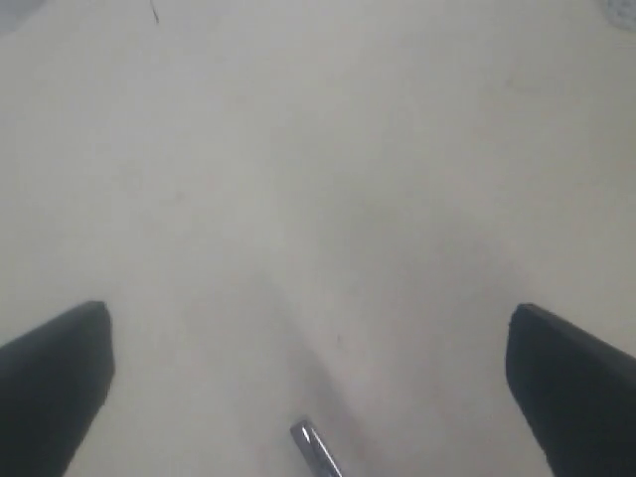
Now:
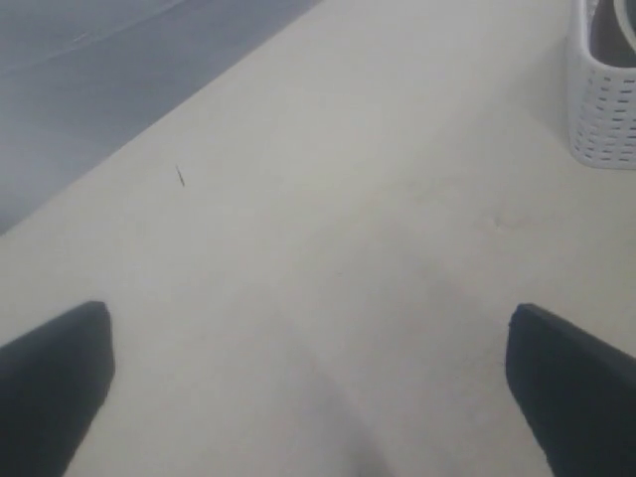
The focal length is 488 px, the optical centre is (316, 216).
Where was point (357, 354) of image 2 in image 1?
[341, 220]
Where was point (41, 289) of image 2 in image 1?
[0, 139]
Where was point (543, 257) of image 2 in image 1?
[550, 127]
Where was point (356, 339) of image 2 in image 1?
[341, 205]
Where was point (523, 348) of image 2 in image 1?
on the gripper
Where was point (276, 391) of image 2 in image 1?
[255, 253]
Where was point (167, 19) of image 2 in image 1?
out of view
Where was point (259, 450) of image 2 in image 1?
[236, 308]
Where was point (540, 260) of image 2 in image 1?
[547, 130]
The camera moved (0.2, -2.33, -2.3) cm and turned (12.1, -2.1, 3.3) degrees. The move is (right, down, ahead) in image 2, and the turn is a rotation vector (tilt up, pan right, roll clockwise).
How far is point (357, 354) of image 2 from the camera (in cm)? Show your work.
Match in image 1: (341, 220)
Lens distortion: small
Corrected for the turn = (341, 220) rotated by (-12.1, 2.1, -3.3) degrees = (363, 323)
Disparity in y = 323 - 354 = -31 px
Pixels from centre = 323 - 216 = 107 px
Depth = (focal length * move down - pixels from centre * move ahead) / disparity = (488 * (-2.33) - 107 * (-2.3)) / (-31) = (-1137.04 - (-246.1)) / (-31) = -890.94 / (-31) = 28.7 cm
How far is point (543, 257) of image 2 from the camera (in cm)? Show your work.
Match in image 1: (550, 127)
Lens distortion: small
Corrected for the turn = (550, 127) rotated by (-12.1, 2.1, -3.3) degrees = (565, 217)
Disparity in y = 217 - 257 = -40 px
Pixels from centre = 217 - 216 = 1 px
Depth = (focal length * move down - pixels from centre * move ahead) / disparity = (488 * (-2.33) - 1 * (-2.3)) / (-40) = (-1137.04 - (-2.3)) / (-40) = -1134.74 / (-40) = 28.4 cm
